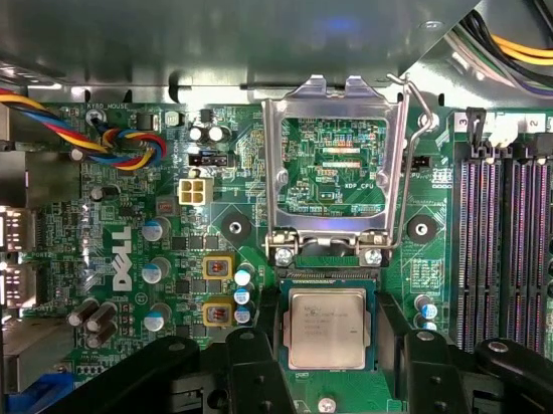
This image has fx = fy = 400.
How wide must the gripper open to fit around the flat silver-grey square cpu? Reply in plain English.
Answer:
The flat silver-grey square cpu is approximately 1.1 inches in width.
Can you tell how far the green motherboard is from the camera? Reply in plain English.
Answer:
Measured from the camera, the green motherboard is 6.3 inches away.
What's the z-distance of the flat silver-grey square cpu from the camera? Reply in plain English.
Answer:
In camera coordinates, the flat silver-grey square cpu has a depth of 6.1 inches.
